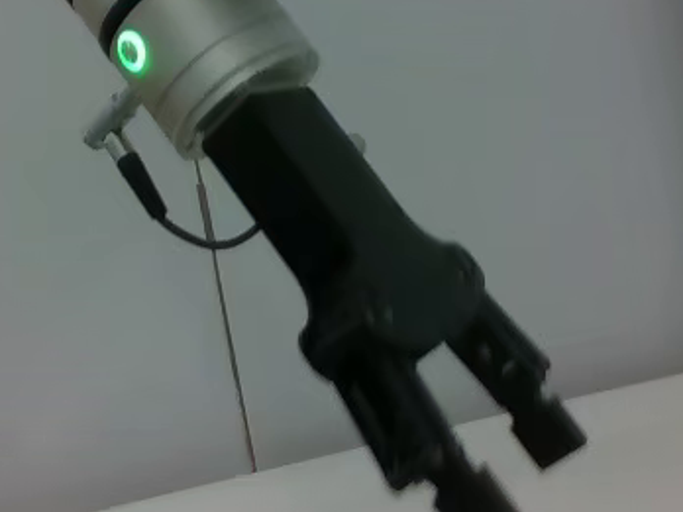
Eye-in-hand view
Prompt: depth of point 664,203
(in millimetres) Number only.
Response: 874

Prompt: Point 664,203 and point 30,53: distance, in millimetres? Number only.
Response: 457

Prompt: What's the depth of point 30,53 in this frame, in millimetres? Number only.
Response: 752

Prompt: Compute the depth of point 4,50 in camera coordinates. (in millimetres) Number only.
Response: 748

